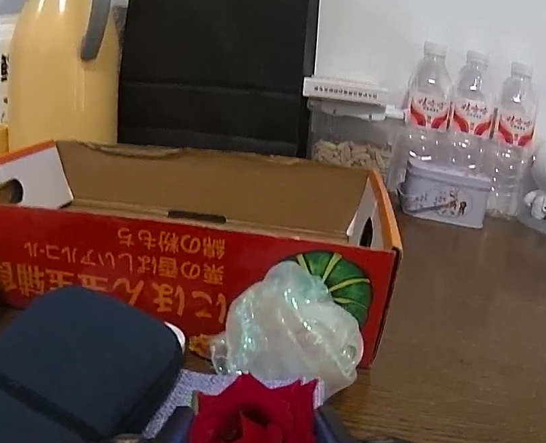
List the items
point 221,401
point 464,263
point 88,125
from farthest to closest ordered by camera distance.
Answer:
point 88,125 → point 464,263 → point 221,401

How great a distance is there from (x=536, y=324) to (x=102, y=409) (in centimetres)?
32.6

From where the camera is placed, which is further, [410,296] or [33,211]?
[410,296]

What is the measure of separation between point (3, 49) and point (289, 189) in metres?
0.455

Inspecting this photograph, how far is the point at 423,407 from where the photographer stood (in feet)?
0.778

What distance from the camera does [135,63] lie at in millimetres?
642

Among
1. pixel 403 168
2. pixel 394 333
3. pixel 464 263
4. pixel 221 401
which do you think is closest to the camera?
pixel 221 401

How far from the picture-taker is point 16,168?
16.29 inches

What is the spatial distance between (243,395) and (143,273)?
144mm

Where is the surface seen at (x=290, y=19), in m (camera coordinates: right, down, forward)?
(0.023, -0.252, 0.581)

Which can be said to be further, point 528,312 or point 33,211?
point 528,312

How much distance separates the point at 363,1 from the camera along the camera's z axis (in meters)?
0.666

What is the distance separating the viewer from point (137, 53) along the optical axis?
0.638m

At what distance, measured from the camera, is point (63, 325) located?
0.186 meters

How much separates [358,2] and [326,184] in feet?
1.176

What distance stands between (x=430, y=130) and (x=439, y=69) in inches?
3.60

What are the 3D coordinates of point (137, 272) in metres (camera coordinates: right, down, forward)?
(-0.073, 0.026, 0.262)

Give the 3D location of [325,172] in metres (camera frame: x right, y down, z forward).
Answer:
(0.049, -0.046, 0.461)

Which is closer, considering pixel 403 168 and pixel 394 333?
pixel 394 333

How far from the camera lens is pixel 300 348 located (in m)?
0.202

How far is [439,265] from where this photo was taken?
0.443 m

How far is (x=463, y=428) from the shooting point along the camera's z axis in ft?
0.726

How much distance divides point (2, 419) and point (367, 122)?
525 mm
